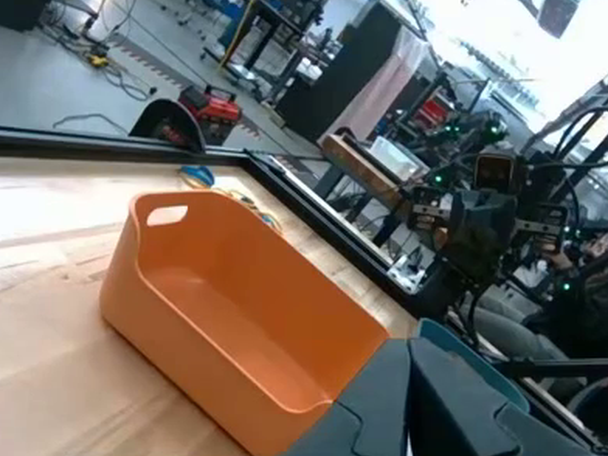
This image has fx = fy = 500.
How much do the fingers need to go left or right to get in line with the orange basket at x=234, y=317? In cm, please.

12.2 cm left.

Tell me whether the jaws would still fall short of the orange basket at x=234, y=317 once pushed 40 cm along their axis.

No.

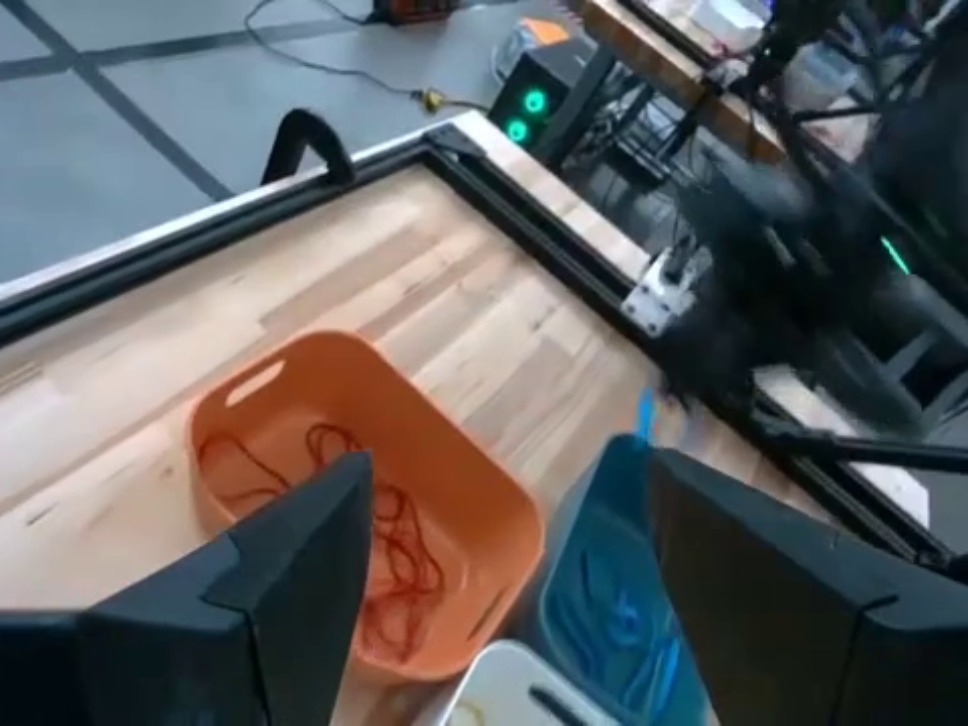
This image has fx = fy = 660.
How much do the fingers need to go left or right to get in line with the orange basket at x=321, y=402? In cm, please.

10.9 cm left.

Tell me whether the jaws would still fall short of the white basket at x=515, y=666 once pushed 40 cm along their axis.

No.

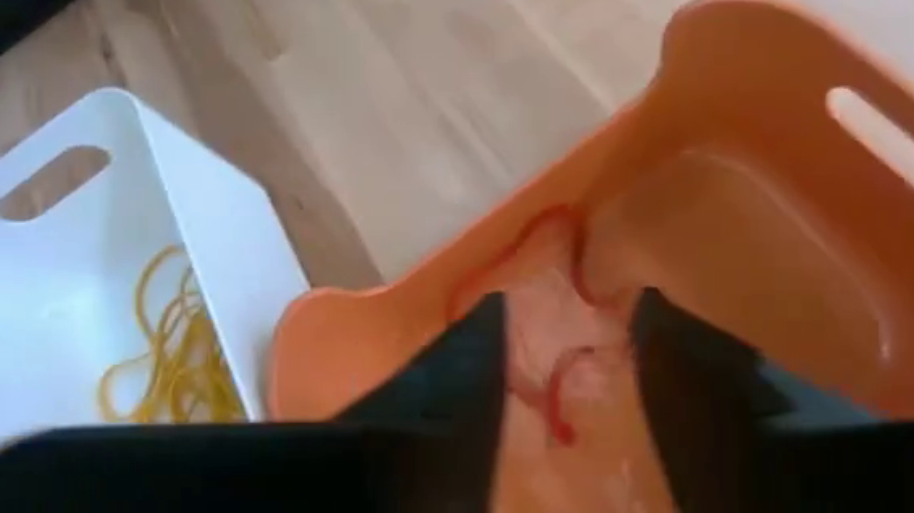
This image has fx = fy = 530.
How much do the fingers need to go left or right to get in line with the orange basket at x=745, y=212? In cm, please.

8.0 cm right.

Tell me whether the jaws would still fall short of the white basket at x=55, y=318 once pushed 20 cm along their axis.

No.

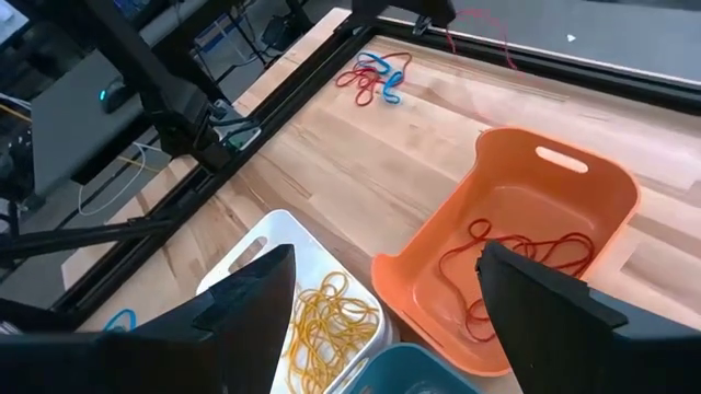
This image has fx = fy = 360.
How much do the fingers need to go left or right to get in line with the teal basket at x=405, y=371? In cm, please.

2.9 cm right.

Tell me whether the jaws would still fall short of the orange basket at x=549, y=190 once pushed 10 cm along their axis.

Yes.

